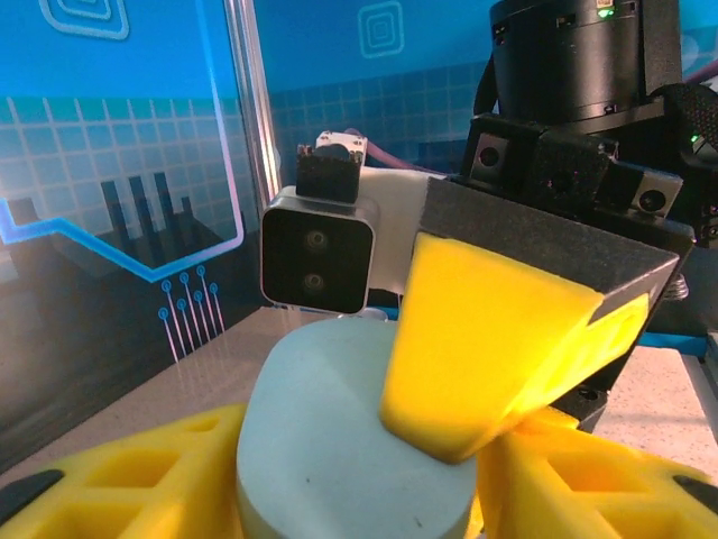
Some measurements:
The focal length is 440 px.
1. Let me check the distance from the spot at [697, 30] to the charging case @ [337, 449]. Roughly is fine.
Straight line: 70cm.
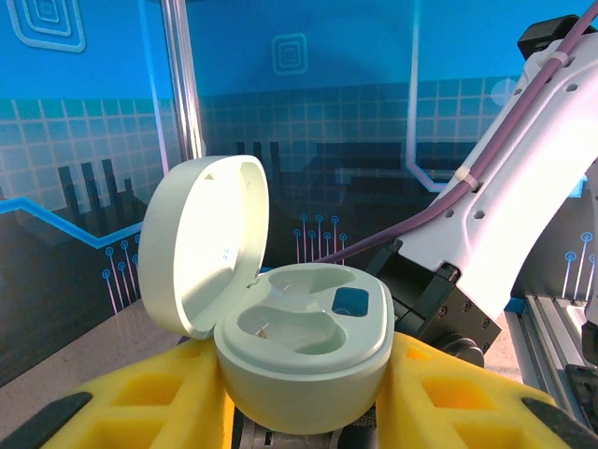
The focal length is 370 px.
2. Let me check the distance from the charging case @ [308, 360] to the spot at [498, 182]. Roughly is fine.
Straight line: 18cm.
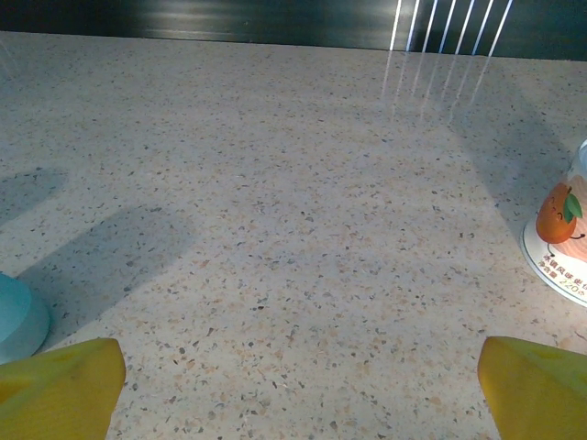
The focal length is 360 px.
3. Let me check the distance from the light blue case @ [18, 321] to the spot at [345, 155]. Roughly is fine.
Straight line: 22cm.
